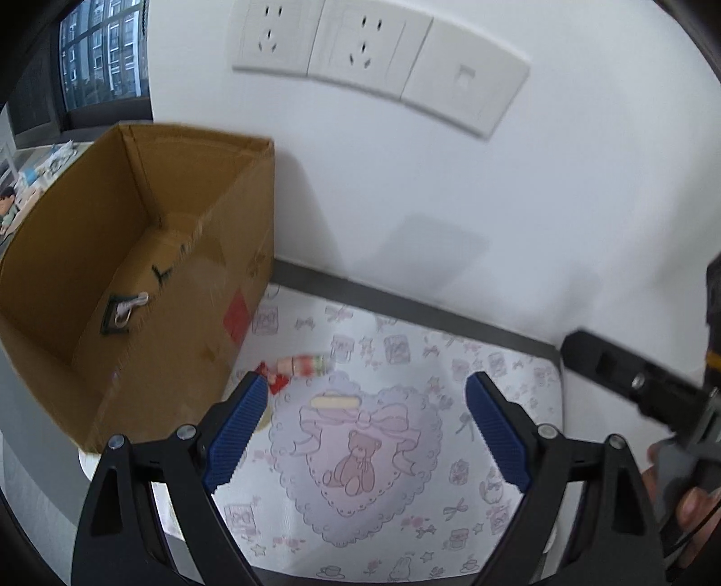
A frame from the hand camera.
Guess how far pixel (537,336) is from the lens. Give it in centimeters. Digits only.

46.8

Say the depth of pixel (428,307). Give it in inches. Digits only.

17.3

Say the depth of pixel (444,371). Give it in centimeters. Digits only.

38.9

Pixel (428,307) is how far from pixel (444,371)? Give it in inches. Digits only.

4.2

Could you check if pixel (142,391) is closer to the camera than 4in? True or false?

False

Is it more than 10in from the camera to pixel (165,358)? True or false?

False

